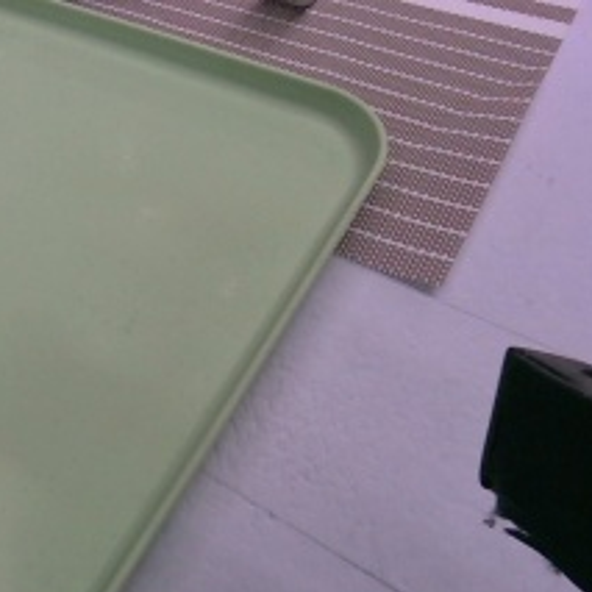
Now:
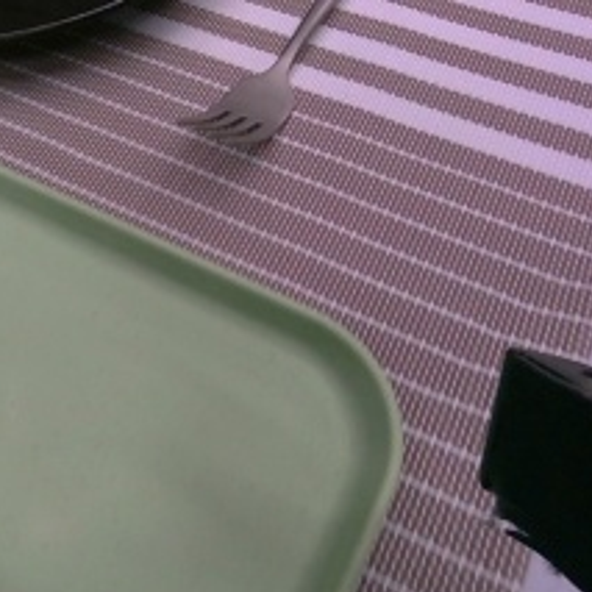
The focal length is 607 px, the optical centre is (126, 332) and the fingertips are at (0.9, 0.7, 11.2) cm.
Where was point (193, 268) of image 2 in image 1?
[245, 66]
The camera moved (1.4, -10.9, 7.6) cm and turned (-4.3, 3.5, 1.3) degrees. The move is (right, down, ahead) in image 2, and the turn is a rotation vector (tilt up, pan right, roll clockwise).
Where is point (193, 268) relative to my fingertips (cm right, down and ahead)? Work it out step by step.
Same point in image 1: (245, 66)
Lens distortion: small
Corrected for the turn = (245, 66) rotated by (4.3, -3.5, -1.3) degrees = (204, 10)
Disparity in y = 10 - 268 = -258 px
Pixels from centre = 10 - 332 = -322 px
Depth = (focal length * move down - pixels from centre * move ahead) / disparity = (607 * (-10.9) - (-322) * 7.6) / (-258) = (-6616.3 - (-2447.2)) / (-258) = -4169.1 / (-258) = 16.2 cm
Right of the camera = (x - centre x) * depth / focal length = (193 - 126) * 16.2 / 607 = 1.8 cm
Down from the camera = (y - centre y) * depth / focal length = (268 - 332) * 16.2 / 607 = -1.7 cm
From the fingertips = (right, down, depth) - fingertips = (1.8, -1.7, 16.2) - (0.9, 0.7, 11.2) = (0.9, -2.4, 5.0) cm
Between the fingers? no
